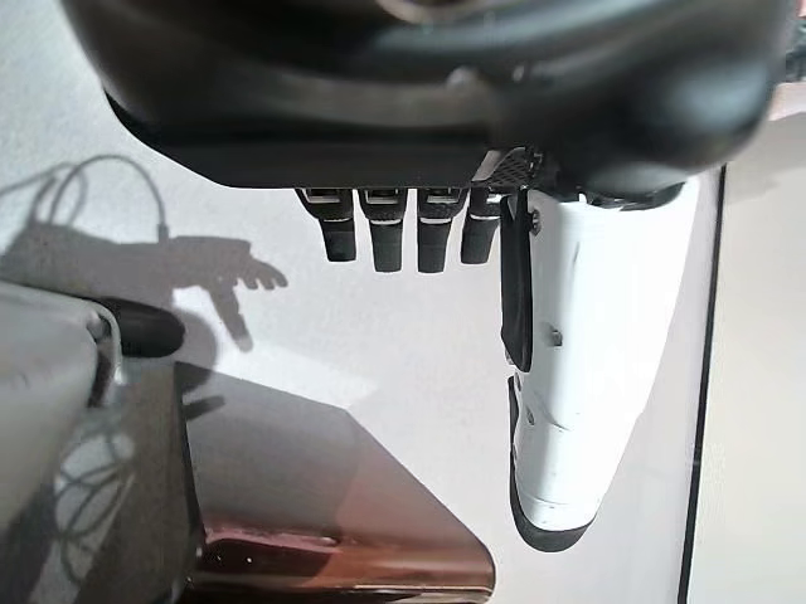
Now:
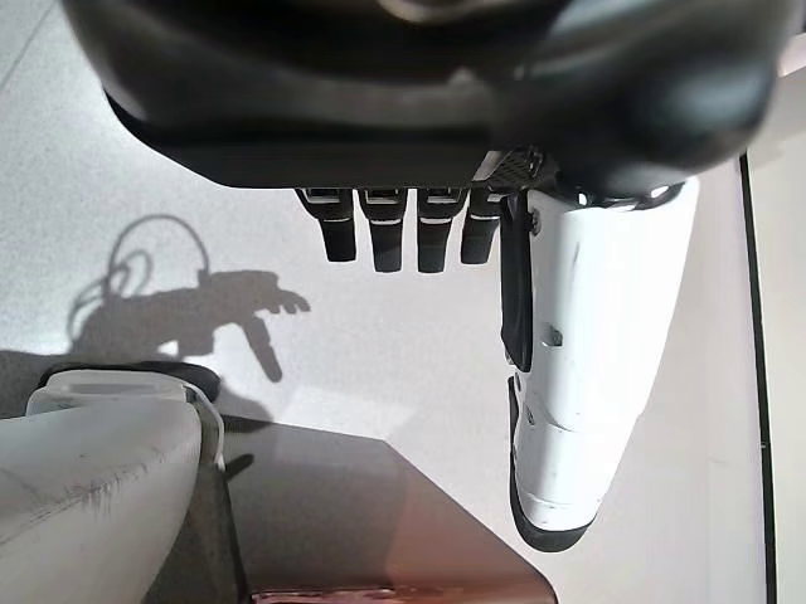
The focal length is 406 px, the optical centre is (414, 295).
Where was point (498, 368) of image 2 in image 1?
[465, 354]
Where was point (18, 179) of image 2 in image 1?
out of view
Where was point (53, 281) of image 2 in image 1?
out of view
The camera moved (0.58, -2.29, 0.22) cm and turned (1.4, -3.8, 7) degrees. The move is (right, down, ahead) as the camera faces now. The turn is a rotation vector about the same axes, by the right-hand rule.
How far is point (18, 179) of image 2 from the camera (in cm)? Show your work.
Same point in image 1: out of view, so can't triangulate
Depth by eye ≈ 48.5 cm
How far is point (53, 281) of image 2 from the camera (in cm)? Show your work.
Same point in image 1: out of view, so can't triangulate
Depth by eye ≈ 49.0 cm
